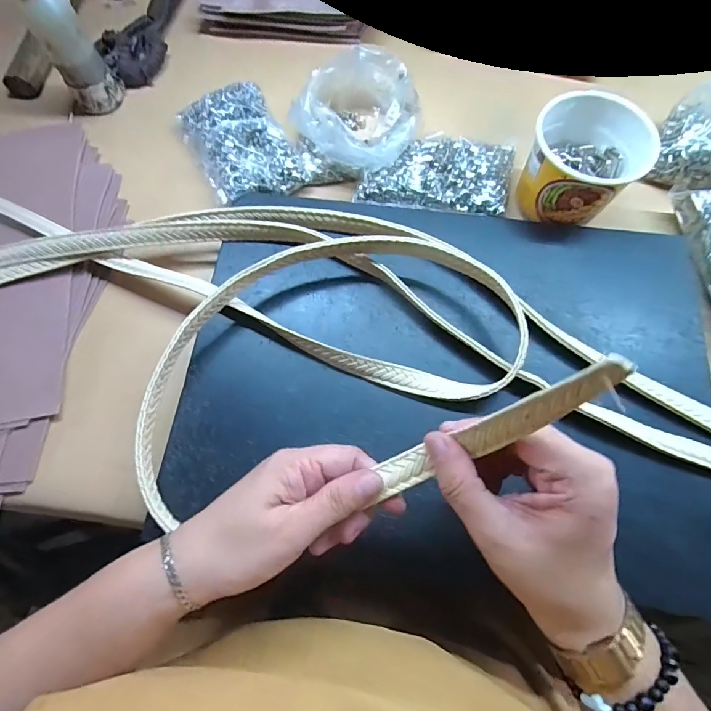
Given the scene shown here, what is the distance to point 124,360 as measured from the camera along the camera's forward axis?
0.372m

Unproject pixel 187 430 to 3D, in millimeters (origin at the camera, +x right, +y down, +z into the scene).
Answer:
(-126, 56, 316)

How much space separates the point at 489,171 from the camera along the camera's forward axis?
0.398 metres

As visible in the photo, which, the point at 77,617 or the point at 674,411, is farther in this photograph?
the point at 674,411

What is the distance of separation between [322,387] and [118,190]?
0.292 metres

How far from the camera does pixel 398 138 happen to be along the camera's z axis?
388 millimetres

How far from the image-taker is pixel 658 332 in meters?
0.342

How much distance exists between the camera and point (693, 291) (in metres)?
0.366

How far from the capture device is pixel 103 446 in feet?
1.139

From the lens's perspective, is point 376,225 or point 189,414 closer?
point 189,414

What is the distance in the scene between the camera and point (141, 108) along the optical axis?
0.451 m

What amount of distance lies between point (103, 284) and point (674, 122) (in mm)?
557

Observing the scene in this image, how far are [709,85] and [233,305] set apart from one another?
1.602 ft

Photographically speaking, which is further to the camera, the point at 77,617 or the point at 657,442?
the point at 657,442

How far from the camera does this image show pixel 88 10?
1.653ft

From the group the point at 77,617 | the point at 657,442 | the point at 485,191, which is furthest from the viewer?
the point at 485,191

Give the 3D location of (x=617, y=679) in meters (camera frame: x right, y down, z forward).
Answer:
(0.125, 0.154, 0.201)

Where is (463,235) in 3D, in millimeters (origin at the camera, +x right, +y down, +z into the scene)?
(98, -109, 381)

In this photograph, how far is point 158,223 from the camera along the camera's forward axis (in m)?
0.357

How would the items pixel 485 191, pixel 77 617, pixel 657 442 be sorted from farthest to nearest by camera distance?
pixel 485 191, pixel 657 442, pixel 77 617

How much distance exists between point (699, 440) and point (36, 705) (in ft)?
1.392

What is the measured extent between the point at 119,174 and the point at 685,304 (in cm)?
53.5

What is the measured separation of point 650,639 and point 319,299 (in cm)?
30.0
